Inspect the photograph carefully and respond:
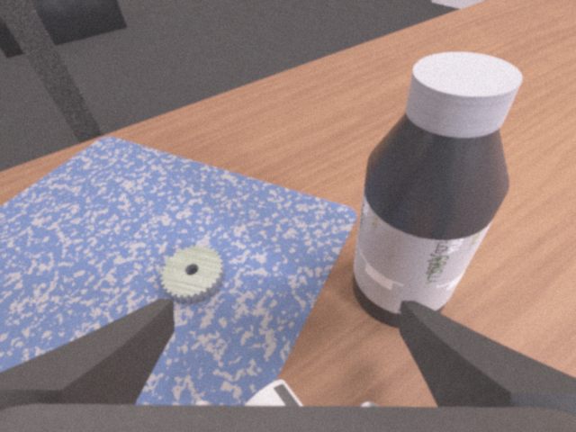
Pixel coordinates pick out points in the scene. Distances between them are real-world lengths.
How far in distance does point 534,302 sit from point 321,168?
15.8cm

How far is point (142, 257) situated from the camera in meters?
0.21

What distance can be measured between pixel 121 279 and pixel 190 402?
89 millimetres

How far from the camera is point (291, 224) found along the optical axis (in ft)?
0.73

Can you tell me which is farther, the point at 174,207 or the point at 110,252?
the point at 174,207

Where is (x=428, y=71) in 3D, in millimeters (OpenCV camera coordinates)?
(43, -44, 102)

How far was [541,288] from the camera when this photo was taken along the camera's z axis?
181mm

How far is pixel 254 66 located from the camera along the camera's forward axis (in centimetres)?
195.1

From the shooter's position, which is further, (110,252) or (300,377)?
(110,252)

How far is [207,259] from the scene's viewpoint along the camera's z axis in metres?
0.20

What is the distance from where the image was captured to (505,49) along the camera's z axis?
388 mm

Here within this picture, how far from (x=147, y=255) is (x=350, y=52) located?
34.4 cm

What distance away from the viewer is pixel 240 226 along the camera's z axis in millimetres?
226

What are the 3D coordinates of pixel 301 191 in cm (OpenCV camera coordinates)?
(1.0, -1.8, 24.7)

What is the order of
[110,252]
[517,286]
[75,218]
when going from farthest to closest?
[75,218] → [110,252] → [517,286]

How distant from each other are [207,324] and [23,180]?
22.3cm

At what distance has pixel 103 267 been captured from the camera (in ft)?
0.69
